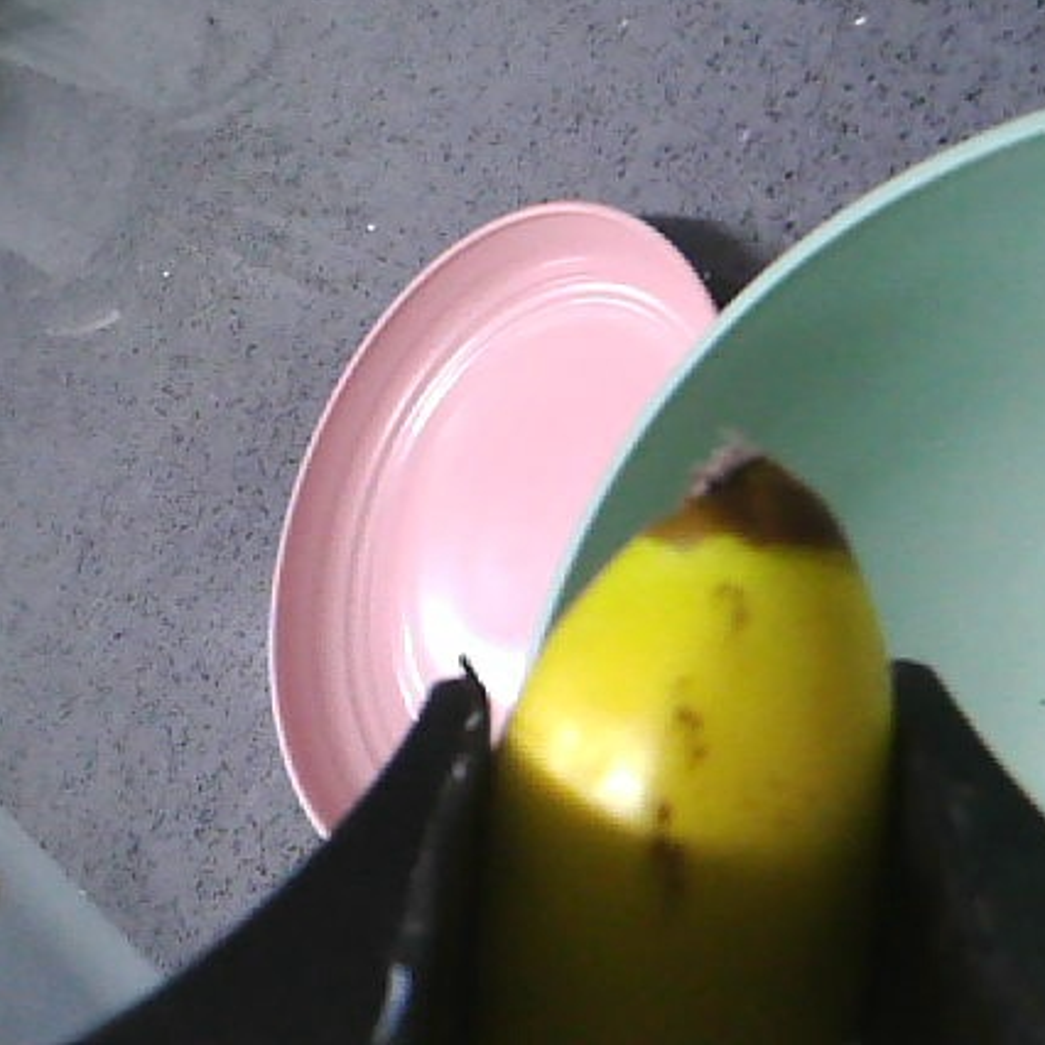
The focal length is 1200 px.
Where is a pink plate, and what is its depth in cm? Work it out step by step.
Position in the image: (482, 413)
Edge pixels: (296, 788), (602, 206)
Size in the image = sqrt((602 - 296)^2 + (788 - 206)^2) = 658 px
Actual size ≈ 20.1 cm
Depth = focal length * actual size / size in the image = 1200 * 20.1 / 658 = 36.7 cm
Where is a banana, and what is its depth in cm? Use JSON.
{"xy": [688, 805], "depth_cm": 8.4}
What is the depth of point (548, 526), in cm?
35.0
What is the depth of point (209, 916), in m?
0.41
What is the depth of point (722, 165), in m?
0.35
